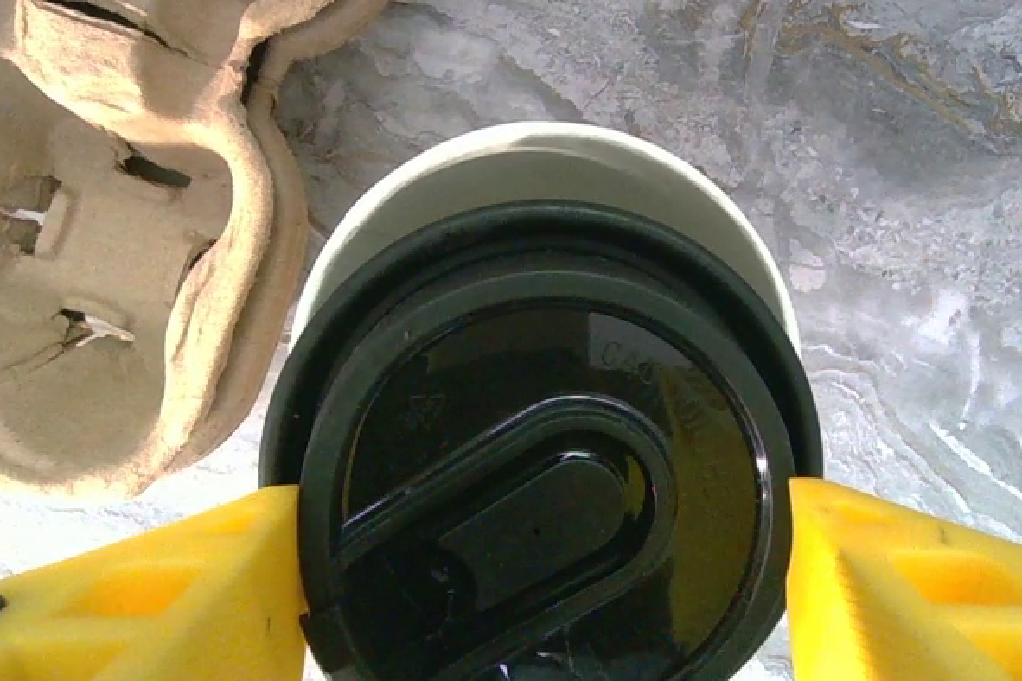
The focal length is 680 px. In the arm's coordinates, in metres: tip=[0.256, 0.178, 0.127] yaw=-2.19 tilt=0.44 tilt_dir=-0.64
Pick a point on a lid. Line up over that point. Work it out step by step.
Lid: at (547, 464)
Where the gripper would land: (544, 522)
Gap right in the image ≈ 0.000 m
Gap up in the image ≈ 0.009 m
Image right, in the arm's axes = (cos(yaw), sin(yaw)) = (cos(-2.19), sin(-2.19)) = (-0.580, -0.814)
Image up, in the arm's axes = (-sin(yaw), cos(yaw)) = (0.814, -0.580)
Move = gap right × image right + gap up × image up = 0.000 × (-0.580, -0.814) + 0.009 × (0.814, -0.580) = (0.007, -0.005) m
Goal = tip + move = (0.256, 0.178) + (0.007, -0.005) = (0.263, 0.173) m
Length of the move = √(0.007² + (-0.005)²) = 0.009 m
Lined up before the move (within 0.02 m)? 0.009 < 0.02, so yes
